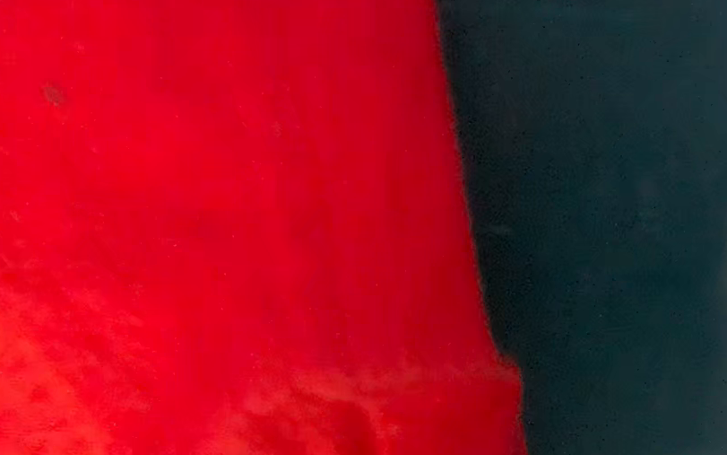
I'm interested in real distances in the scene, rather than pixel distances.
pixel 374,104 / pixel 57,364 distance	5.7 cm
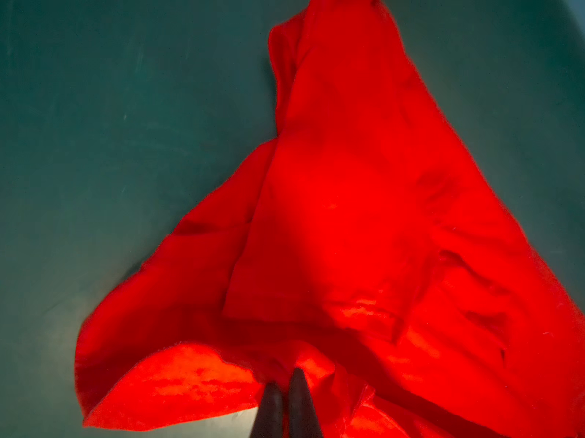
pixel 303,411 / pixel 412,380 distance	22.3 cm
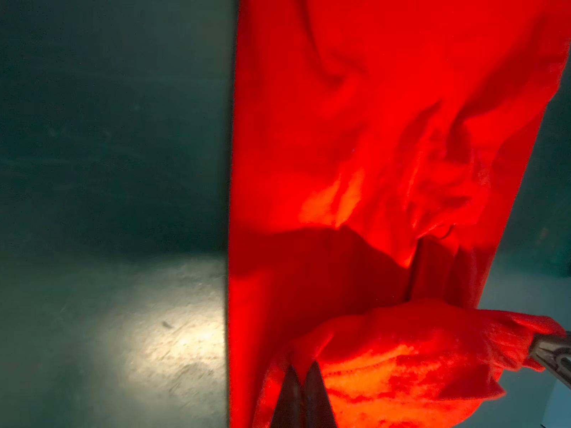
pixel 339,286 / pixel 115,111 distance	13.2 cm
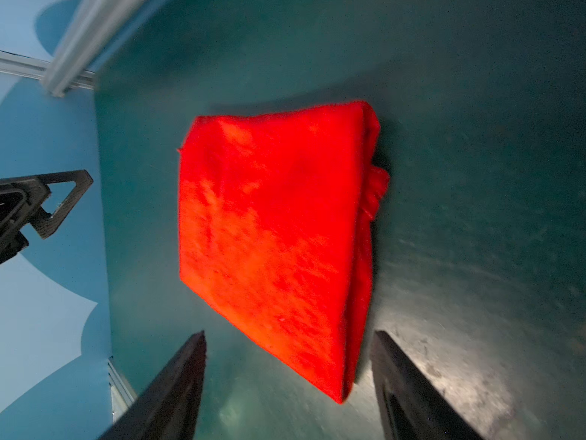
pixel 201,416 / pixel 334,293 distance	35.7 cm
